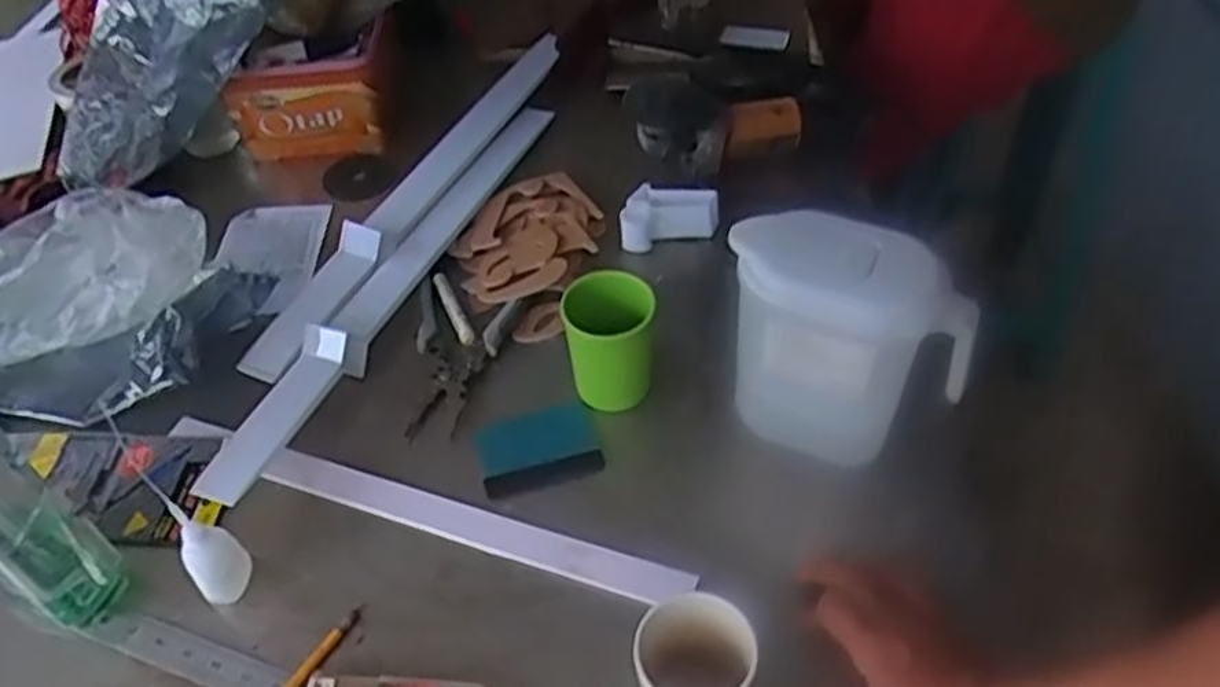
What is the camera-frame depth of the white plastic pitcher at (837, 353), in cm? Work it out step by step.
Edges: (849, 217), (849, 467)
Real size across the line of sight ≈ 19.3 cm
Apparent size = 467 − 217 = 250 px
Focal length ≈ 900 px
Distance from the camera = focal length × real size / apparent size = 900 × 19.3 / 250 = 69.5 cm
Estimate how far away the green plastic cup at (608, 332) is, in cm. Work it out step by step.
Edges: (608, 269), (608, 412)
Real size across the line of sight ≈ 11.9 cm
Apparent size = 412 − 269 = 143 px
Distance from the camera = focal length × real size / apparent size = 900 × 11.9 / 143 = 74.9 cm
